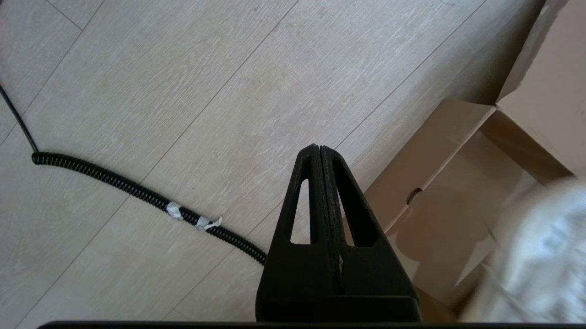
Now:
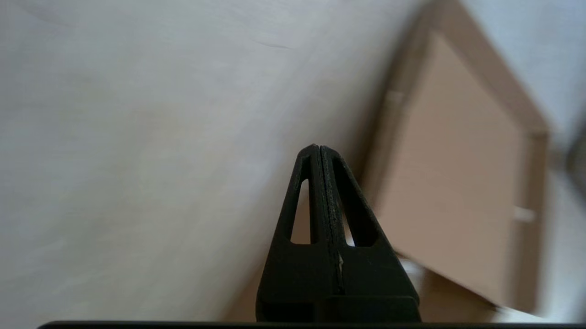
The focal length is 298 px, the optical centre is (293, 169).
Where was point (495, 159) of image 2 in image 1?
out of view
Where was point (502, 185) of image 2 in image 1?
out of view
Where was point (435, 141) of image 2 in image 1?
out of view
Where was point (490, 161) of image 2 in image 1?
out of view
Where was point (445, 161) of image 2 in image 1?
out of view
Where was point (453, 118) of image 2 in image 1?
out of view
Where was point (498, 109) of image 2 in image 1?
out of view
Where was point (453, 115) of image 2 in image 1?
out of view
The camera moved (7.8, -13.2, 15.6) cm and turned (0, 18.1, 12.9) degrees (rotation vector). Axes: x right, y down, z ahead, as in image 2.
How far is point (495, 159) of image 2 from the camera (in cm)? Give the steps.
Same point in image 1: out of view, so can't triangulate
Estimated depth ≈ 38.9 cm
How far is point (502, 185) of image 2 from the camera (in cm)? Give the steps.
Same point in image 1: out of view, so can't triangulate
Estimated depth ≈ 38.9 cm
